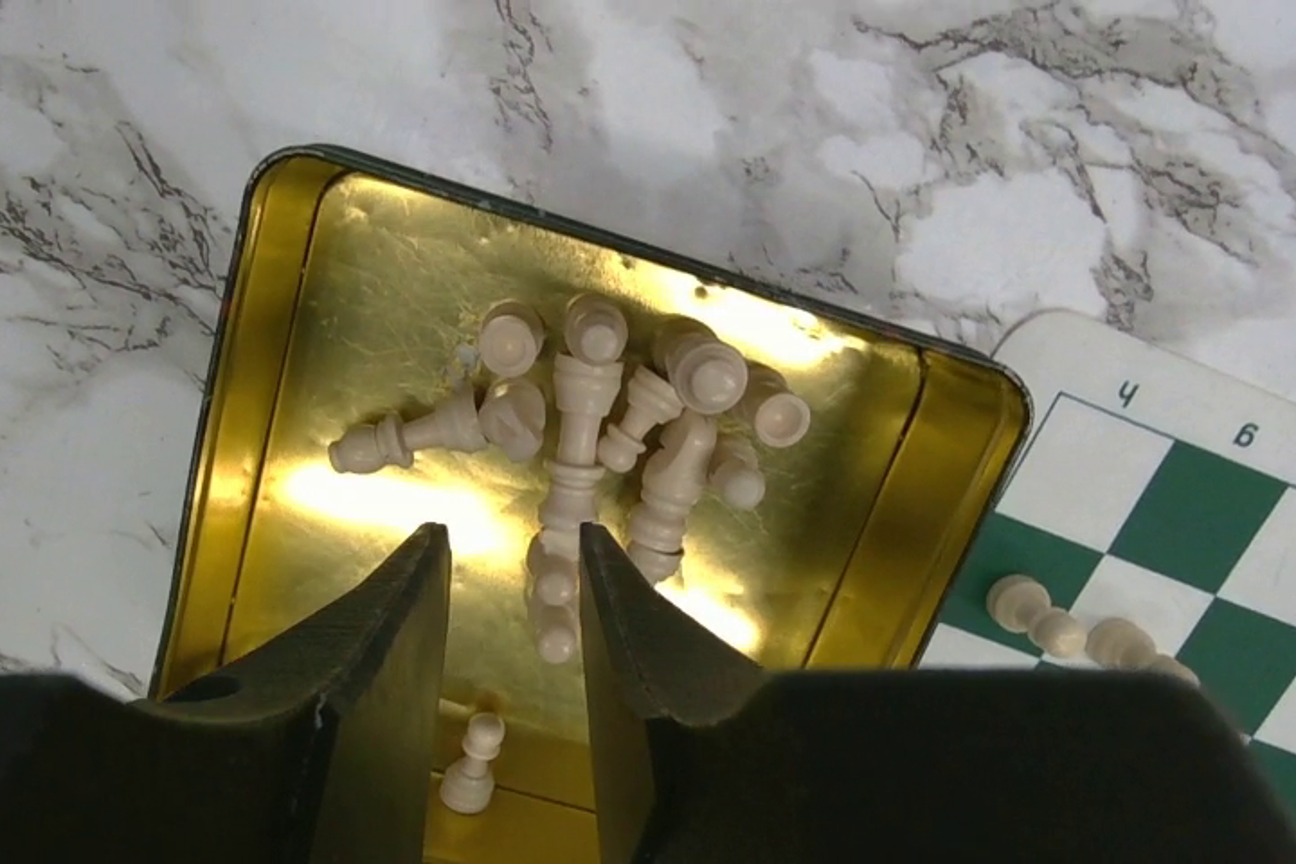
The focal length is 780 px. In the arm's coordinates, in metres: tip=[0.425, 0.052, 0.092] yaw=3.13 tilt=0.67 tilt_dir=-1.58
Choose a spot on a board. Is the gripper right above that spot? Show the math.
Board: pixel (1151, 508)
Going straight down, the gripper lands at: (523, 456)
Error right in the image ≈ 0.180 m
Error up in the image ≈ -0.015 m
Image right, in the arm's axes = (cos(yaw), sin(yaw)) = (cos(3.13), sin(3.13)) = (-1.000, 0.012)
Image up, in the arm's axes = (-sin(yaw), cos(yaw)) = (-0.012, -1.000)
Move = error right · image right + error up · image up = 0.180 · (-1.000, 0.012) + (-0.015) · (-0.012, -1.000) = (-0.180, 0.017) m
Target = tip + move = (0.425, 0.052) + (-0.180, 0.017) = (0.245, 0.069) m
Distance to move = √((-0.180)² + 0.017²) = 0.181 m
Lined up (within 0.02 m)? 0.181 ≥ 0.02, so no
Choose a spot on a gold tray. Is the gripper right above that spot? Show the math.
Gold tray: pixel (382, 251)
Going straight down, the gripper lands at: (523, 456)
Error right in the image ≈ -0.038 m
Error up in the image ≈ 0.056 m
Image right, in the arm's axes = (cos(yaw), sin(yaw)) = (cos(3.13), sin(3.13)) = (-1.000, 0.012)
Image up, in the arm's axes = (-sin(yaw), cos(yaw)) = (-0.012, -1.000)
Move = error right · image right + error up · image up = -0.038 · (-1.000, 0.012) + 0.056 · (-0.012, -1.000) = (0.037, -0.056) m
Target = tip + move = (0.425, 0.052) + (0.037, -0.056) = (0.462, -0.004) m
Distance to move = √(0.037² + (-0.056)²) = 0.067 m
Lined up (within 0.02 m)? 0.067 ≥ 0.02, so no
